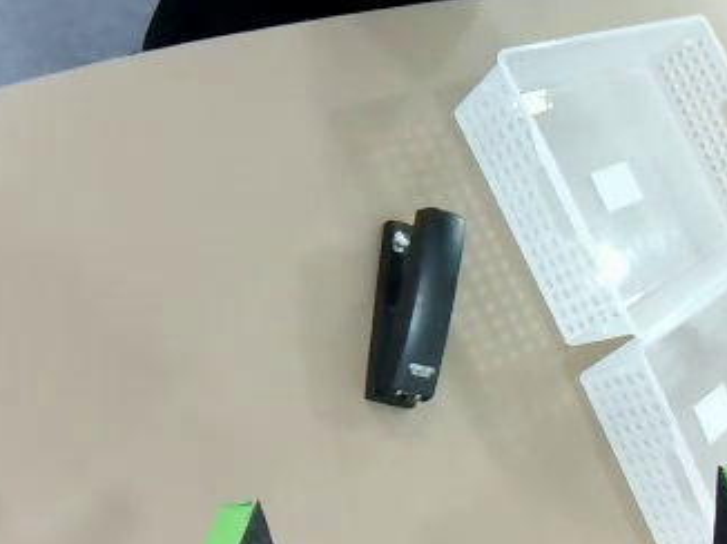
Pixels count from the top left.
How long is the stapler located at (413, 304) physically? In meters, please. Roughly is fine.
Around 0.12 m.
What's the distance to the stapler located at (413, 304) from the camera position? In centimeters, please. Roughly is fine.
Around 46 cm.
